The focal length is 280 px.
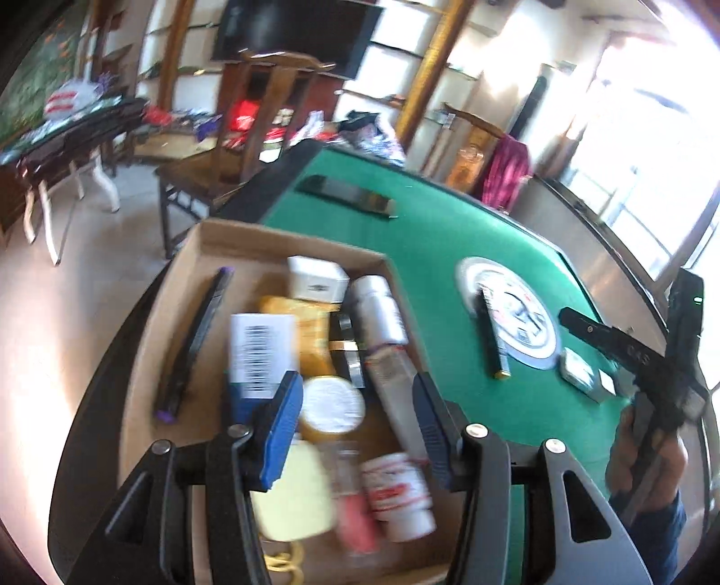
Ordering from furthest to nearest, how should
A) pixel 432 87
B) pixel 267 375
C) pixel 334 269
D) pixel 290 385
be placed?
1. pixel 432 87
2. pixel 334 269
3. pixel 267 375
4. pixel 290 385

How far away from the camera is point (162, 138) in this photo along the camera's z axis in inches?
58.81

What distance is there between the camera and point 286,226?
1.084 feet

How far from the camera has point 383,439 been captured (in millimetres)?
187

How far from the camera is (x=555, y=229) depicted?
1445 mm

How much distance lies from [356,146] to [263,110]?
3.614 feet

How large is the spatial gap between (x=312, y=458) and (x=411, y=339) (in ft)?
0.401

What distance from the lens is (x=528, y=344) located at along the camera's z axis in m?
0.330

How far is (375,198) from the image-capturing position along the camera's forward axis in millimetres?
448

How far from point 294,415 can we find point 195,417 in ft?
0.324

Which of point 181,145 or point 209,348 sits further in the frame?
point 181,145

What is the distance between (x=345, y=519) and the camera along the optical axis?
12.0 cm

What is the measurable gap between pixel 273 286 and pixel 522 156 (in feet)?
4.324

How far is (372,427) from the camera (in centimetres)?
19.2

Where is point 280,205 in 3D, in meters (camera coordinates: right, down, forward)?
(-0.109, -0.138, 0.360)

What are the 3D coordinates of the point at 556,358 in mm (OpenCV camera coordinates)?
(300, 82, 334)

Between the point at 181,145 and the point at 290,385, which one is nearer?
the point at 290,385

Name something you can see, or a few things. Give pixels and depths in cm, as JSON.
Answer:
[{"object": "silver can", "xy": [380, 311], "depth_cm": 23.1}, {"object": "cardboard box", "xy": [212, 243], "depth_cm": 23.0}, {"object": "flat black slab", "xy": [347, 194], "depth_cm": 42.7}, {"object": "small packets", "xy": [585, 376], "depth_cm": 30.0}, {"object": "round white lid", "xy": [331, 401], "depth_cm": 15.8}, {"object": "yellow packet", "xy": [311, 333], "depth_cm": 18.9}]
